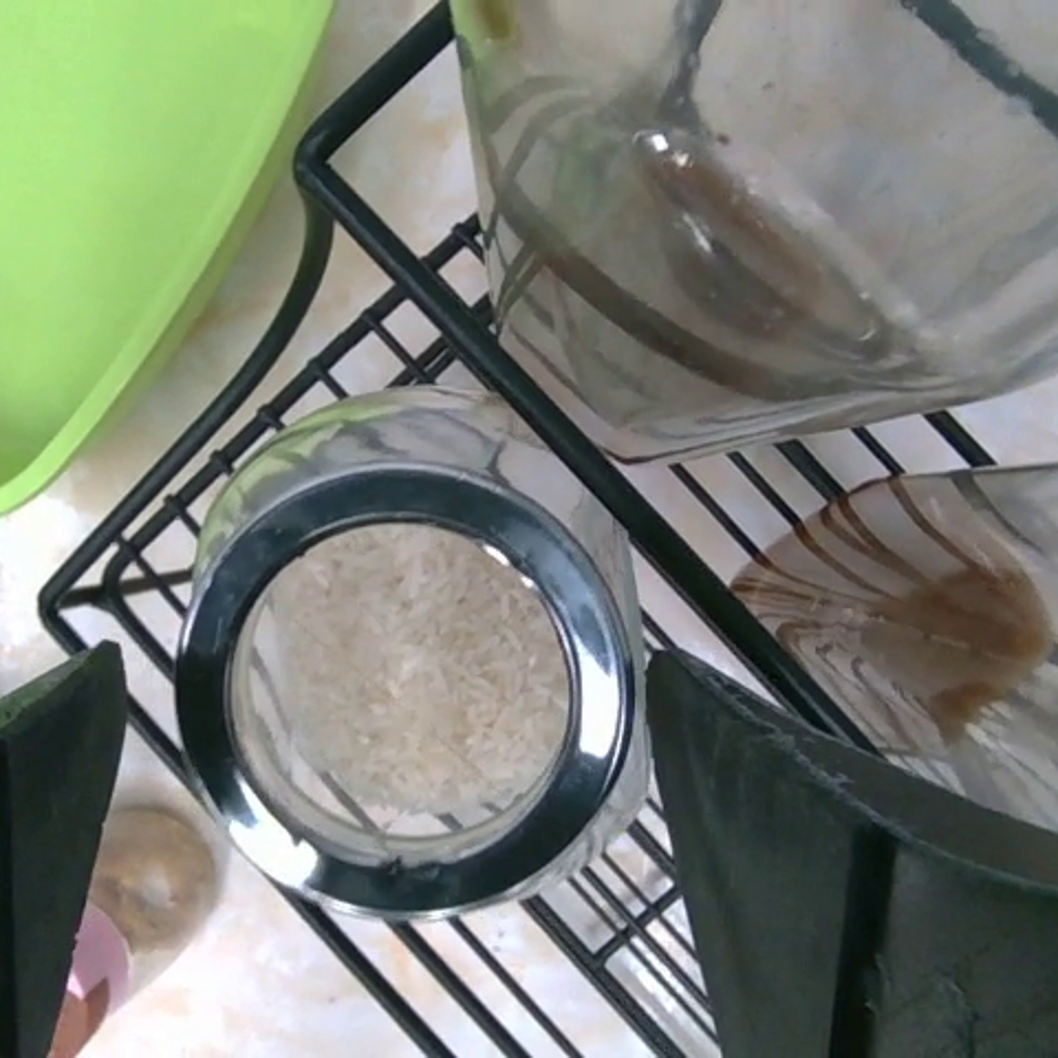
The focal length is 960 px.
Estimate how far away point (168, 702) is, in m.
0.403
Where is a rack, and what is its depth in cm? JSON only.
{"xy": [594, 935], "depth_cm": 38.5}
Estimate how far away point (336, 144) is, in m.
0.142
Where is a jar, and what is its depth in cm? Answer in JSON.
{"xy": [413, 644], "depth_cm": 14.5}
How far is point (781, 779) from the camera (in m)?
0.097
